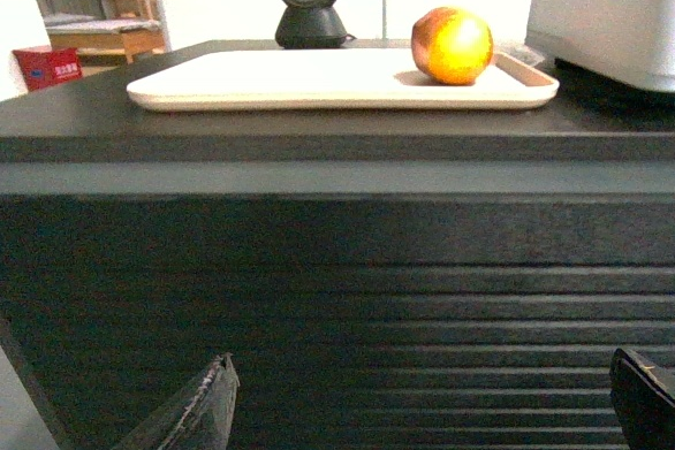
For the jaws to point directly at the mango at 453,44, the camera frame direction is up.
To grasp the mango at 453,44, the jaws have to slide right.
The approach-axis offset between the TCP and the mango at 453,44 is 31.6 cm.
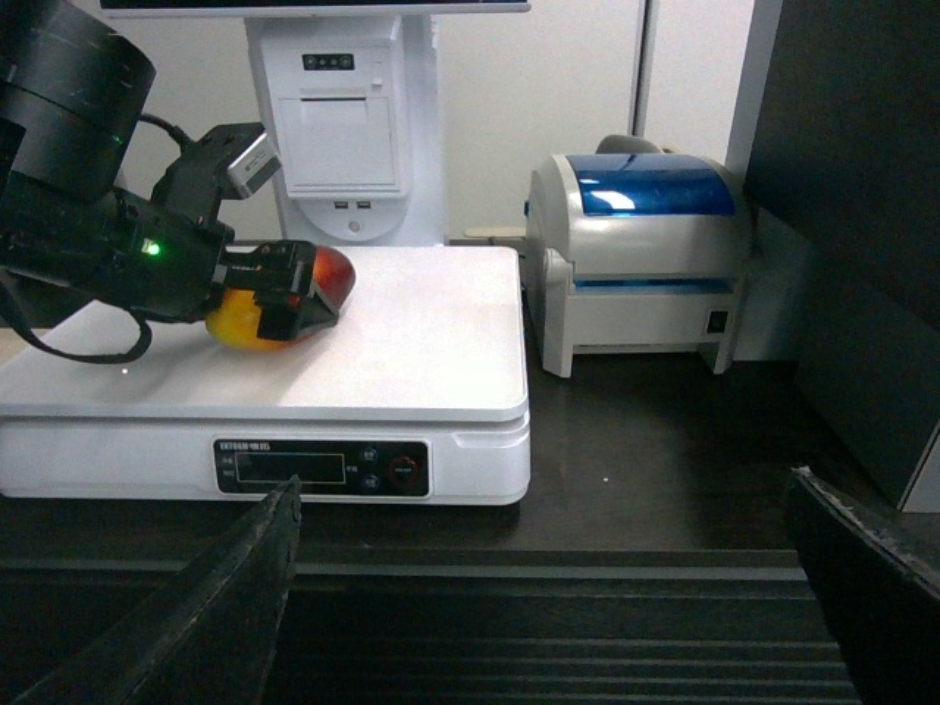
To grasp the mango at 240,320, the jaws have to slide left.
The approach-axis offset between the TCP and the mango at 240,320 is 25.4 cm.
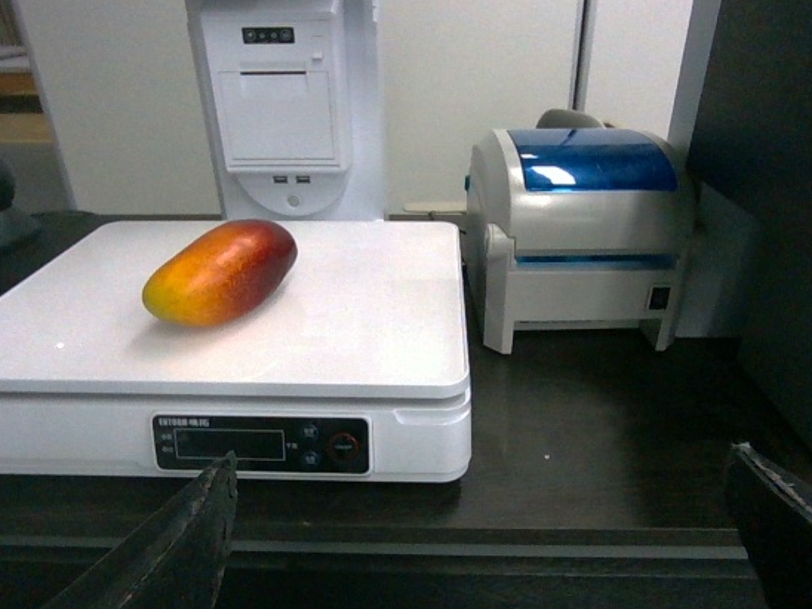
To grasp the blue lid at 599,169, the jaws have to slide right.
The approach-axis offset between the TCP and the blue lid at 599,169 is 41.5 cm.
